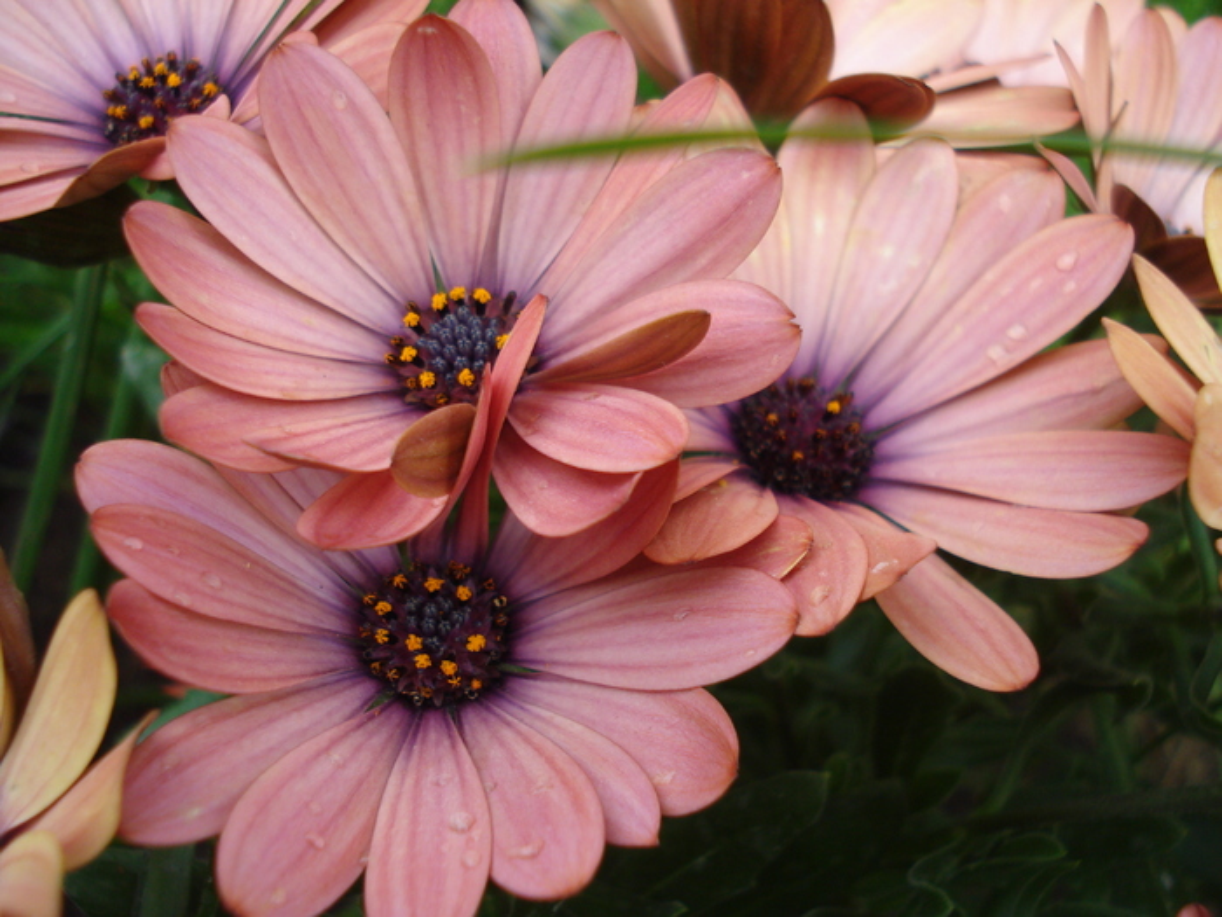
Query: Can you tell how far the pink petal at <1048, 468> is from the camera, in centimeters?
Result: ~16.4 cm
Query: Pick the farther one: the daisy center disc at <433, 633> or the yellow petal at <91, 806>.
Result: the daisy center disc
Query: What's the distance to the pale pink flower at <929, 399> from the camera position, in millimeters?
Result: ~183 mm
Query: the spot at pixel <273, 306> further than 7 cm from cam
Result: yep
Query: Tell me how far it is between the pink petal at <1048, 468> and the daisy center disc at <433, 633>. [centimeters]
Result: ~6.4 cm
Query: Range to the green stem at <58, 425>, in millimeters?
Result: ~197 mm
